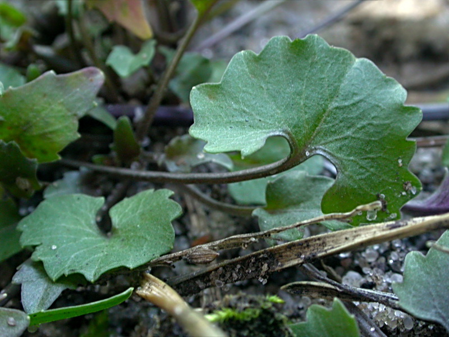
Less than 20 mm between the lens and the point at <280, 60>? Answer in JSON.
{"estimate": false}
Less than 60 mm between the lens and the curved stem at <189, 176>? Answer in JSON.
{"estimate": true}
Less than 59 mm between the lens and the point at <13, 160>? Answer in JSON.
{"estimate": true}
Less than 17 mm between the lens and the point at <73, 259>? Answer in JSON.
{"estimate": false}
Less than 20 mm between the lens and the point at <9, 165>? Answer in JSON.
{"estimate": false}
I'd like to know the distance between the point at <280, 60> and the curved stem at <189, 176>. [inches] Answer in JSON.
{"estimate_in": 0.4}
